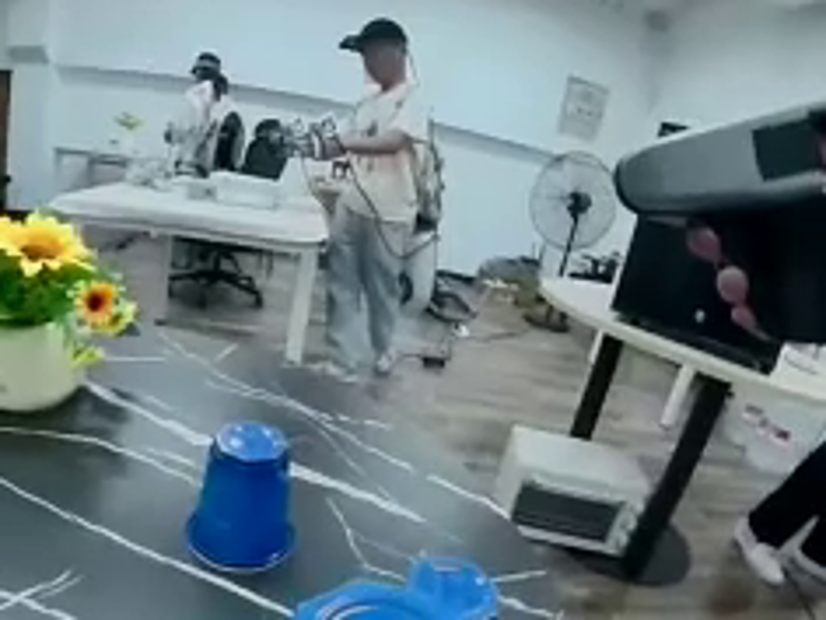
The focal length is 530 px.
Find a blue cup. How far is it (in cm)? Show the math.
Position in the image: (243, 523)
Opposite edges: (201, 499), (288, 499)
Size in pixels = 288 - 201 = 87 px
Actual size ≈ 5.6 cm
Distance from the camera = focal length · actual size / size in pixels = 530 · 5.6 / 87 = 34.1 cm
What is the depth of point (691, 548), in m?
1.761
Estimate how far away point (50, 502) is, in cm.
33.9
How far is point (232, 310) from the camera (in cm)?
331.1
